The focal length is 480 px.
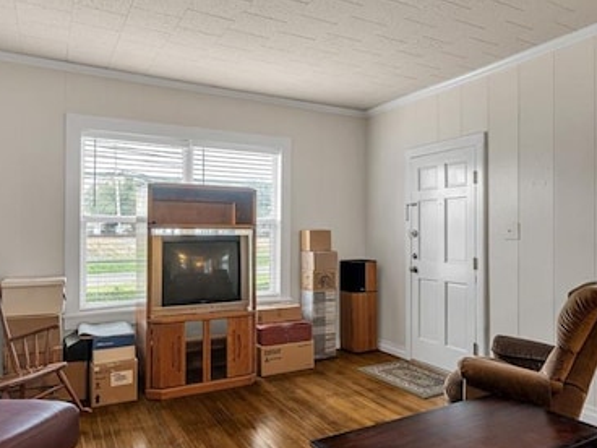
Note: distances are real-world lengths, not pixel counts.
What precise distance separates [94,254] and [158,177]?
0.87 metres

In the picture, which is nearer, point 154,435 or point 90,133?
point 154,435

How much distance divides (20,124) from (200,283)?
6.23ft

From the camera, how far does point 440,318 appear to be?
442 centimetres

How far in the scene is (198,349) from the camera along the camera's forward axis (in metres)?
4.05

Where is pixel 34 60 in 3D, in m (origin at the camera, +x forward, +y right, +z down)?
(4.09, -2.09, -1.30)

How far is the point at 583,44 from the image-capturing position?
10.5ft

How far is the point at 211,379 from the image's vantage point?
160 inches

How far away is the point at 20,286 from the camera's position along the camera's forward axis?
3623mm

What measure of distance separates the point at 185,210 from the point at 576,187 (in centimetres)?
315

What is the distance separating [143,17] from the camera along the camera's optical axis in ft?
10.6

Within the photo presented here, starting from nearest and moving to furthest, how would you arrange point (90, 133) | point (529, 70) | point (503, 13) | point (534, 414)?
point (534, 414), point (503, 13), point (529, 70), point (90, 133)

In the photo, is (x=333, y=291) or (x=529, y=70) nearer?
(x=529, y=70)

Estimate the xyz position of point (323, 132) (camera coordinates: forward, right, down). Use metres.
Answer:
(5.35, 0.29, -1.01)

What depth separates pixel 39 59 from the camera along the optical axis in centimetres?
411

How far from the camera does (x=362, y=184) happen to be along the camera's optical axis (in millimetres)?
5562

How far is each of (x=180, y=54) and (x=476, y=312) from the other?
3214 millimetres

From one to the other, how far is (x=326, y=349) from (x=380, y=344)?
2.29 feet

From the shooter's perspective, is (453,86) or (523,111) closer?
(523,111)

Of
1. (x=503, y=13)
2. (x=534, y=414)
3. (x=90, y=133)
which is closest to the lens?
(x=534, y=414)

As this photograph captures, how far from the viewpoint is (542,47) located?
3.44 meters

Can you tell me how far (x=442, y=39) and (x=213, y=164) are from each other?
2416 millimetres

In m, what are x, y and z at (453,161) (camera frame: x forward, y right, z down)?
(4.33, 1.43, -0.57)
